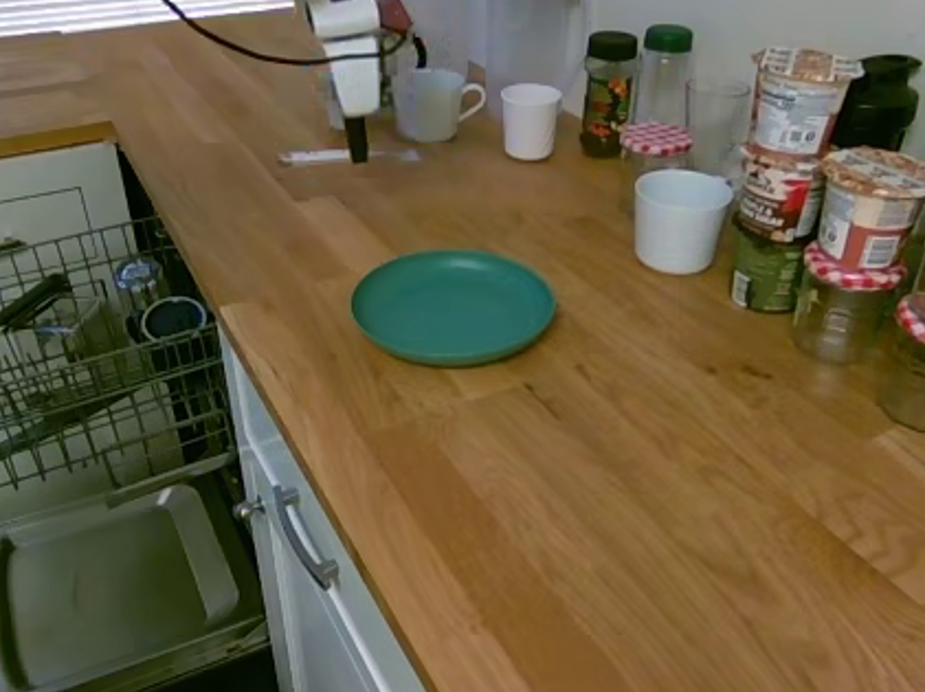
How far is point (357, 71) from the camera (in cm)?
83.2
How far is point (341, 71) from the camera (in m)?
0.83
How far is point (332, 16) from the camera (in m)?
0.81
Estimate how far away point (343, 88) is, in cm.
83.8
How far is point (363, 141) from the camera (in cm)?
97.2
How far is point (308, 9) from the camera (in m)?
0.82
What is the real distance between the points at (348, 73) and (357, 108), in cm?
3.6
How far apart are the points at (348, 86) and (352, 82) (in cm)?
0.6
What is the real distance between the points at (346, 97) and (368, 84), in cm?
2.5
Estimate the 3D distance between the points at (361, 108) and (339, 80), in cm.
3.6
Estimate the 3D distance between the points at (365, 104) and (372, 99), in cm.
0.8
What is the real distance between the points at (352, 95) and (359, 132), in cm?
11.9
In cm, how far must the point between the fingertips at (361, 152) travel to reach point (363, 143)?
2.2
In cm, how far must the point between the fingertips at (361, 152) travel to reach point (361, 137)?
3.1
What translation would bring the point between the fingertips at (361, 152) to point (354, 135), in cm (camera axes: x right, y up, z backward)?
-0.4, 1.3, 3.3
